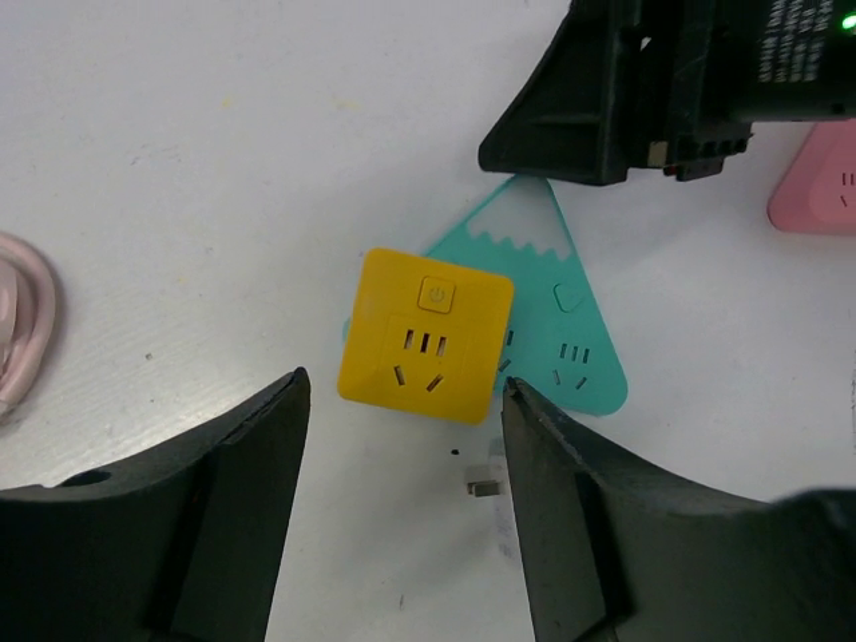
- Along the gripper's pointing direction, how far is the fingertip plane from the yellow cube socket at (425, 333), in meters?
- Approximately 0.042 meters
